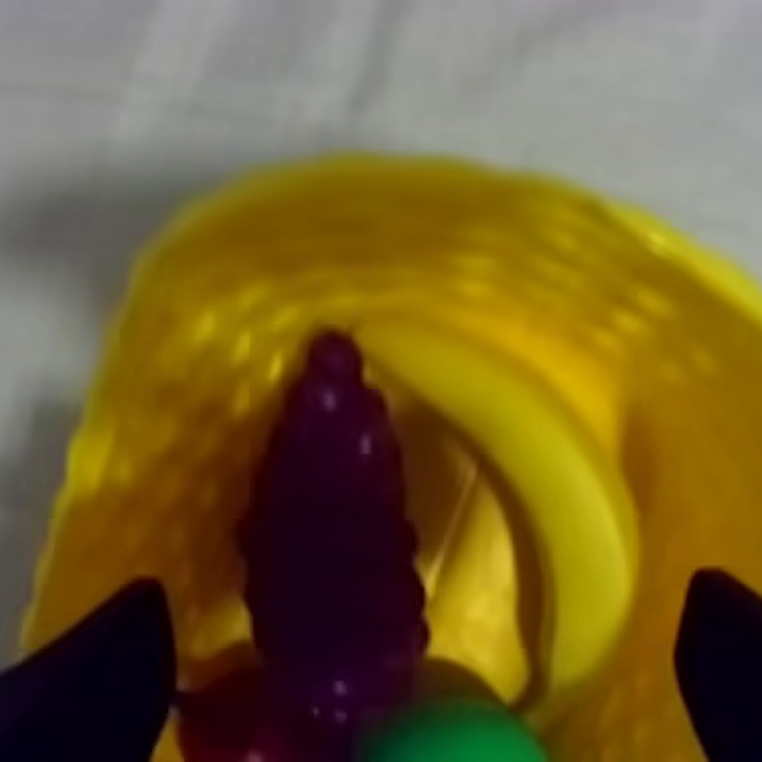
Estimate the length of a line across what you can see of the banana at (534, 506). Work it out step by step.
Physical size ≈ 12.6 cm
Endpoints: (455, 333), (605, 663)
Size in pixels = √((605 − 455)² + (663 − 333)²) = 362 px
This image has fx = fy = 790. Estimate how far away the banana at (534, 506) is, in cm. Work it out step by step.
Depth = focal length × physical size / size in pixels = 790 × 12.6 / 362 = 27.5 cm
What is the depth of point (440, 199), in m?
0.205
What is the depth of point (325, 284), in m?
0.252
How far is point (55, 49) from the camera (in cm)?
30.9
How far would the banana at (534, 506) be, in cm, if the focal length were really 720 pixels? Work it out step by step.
Depth = focal length × physical size / size in pixels = 720 × 12.6 / 362 = 25.1 cm
